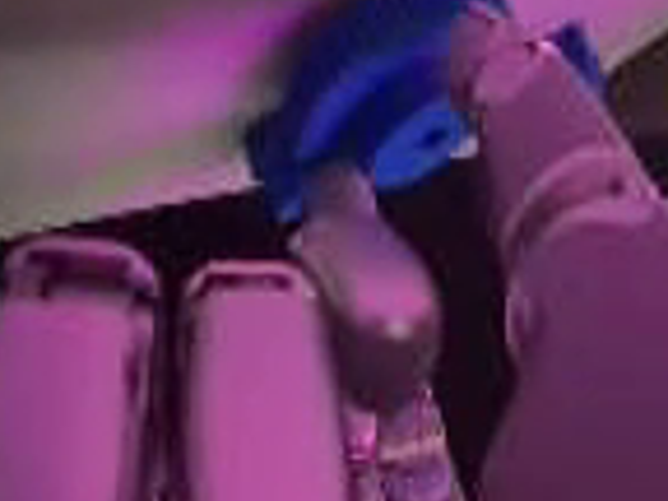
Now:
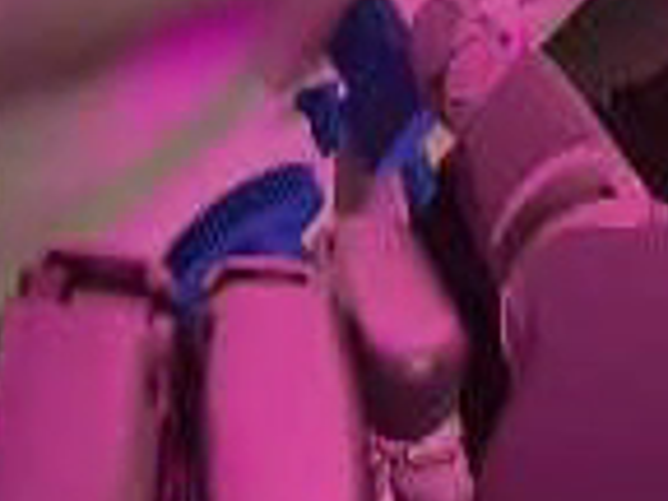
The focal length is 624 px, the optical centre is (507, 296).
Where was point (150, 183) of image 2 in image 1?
out of view
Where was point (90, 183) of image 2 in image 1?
out of view
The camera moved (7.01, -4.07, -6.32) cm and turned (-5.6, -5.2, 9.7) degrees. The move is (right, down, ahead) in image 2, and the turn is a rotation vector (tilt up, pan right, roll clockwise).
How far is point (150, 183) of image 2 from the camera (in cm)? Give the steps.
In image 1: out of view, so can't triangulate
Depth by eye ≈ 14.1 cm
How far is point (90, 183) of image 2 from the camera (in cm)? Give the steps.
In image 1: out of view, so can't triangulate
Depth by eye ≈ 11.8 cm
